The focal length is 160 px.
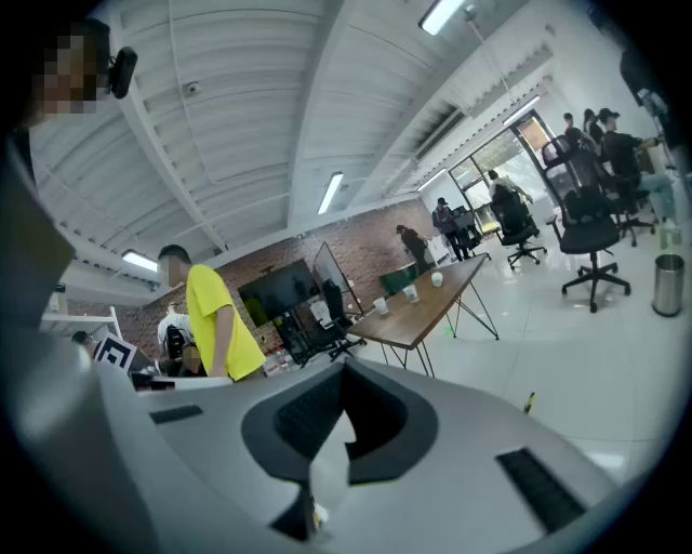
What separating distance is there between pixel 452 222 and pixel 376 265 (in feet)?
6.889

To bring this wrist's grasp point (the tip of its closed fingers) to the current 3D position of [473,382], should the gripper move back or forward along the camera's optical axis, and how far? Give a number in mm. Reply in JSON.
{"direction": "forward", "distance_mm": 749}

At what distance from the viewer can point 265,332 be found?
2.736 m

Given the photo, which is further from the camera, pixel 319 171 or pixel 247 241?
pixel 247 241

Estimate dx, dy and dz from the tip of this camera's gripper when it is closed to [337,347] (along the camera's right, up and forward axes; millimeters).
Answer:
(-101, -1115, 2336)

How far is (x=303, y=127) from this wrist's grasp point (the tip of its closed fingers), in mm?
2166

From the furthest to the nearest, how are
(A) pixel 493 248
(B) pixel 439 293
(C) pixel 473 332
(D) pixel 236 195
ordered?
(A) pixel 493 248, (D) pixel 236 195, (C) pixel 473 332, (B) pixel 439 293

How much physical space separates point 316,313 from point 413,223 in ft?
14.335

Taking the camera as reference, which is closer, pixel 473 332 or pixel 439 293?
pixel 439 293

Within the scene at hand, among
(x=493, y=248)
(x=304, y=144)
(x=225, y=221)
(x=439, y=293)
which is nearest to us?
(x=439, y=293)

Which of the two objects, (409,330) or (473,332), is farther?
(473,332)

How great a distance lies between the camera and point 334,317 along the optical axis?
239.8cm

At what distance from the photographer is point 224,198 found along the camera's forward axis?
2.006 metres

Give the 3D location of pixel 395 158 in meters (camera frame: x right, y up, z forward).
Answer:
(1.167, 2.668, 3.232)

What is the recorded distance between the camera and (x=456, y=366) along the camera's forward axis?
108.9 centimetres

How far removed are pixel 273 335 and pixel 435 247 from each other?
16.327 ft

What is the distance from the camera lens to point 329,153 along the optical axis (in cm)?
229.5

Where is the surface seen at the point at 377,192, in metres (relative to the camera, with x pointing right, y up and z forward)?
(1.003, 2.475, 4.588)

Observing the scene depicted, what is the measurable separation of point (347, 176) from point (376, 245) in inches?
77.44

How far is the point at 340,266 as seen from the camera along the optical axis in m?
3.916

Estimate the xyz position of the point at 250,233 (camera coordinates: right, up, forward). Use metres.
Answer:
(-2.131, 0.919, 3.336)

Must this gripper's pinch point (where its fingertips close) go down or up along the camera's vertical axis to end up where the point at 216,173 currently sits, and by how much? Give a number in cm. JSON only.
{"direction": "up", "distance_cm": 132.2}

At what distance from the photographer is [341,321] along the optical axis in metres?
2.268

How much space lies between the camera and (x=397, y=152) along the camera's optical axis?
3.019m

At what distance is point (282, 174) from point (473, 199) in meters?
5.358

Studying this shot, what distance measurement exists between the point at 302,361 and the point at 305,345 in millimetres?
309

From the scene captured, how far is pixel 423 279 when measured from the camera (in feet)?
4.348
